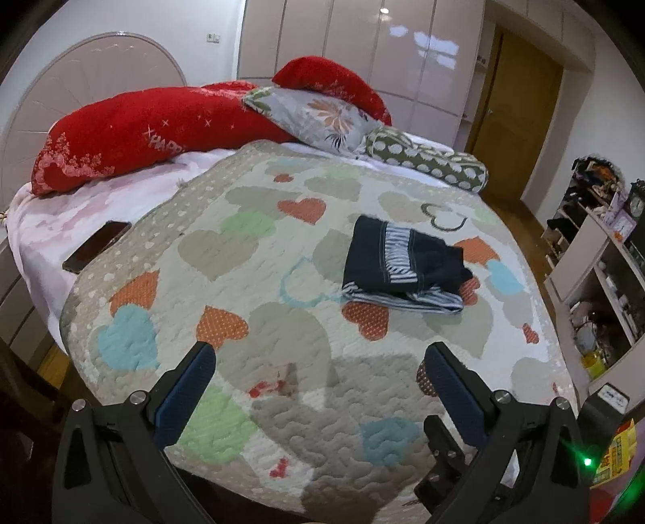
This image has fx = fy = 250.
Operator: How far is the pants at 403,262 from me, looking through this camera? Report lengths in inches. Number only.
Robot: 12.2
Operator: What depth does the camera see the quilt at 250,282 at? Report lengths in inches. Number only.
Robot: 12.3
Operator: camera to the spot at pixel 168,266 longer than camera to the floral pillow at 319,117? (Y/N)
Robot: N.
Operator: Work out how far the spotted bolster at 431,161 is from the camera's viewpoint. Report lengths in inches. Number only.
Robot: 26.6
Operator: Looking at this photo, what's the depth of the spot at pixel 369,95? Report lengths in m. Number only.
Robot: 0.811
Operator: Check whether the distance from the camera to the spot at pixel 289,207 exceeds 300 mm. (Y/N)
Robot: Y.
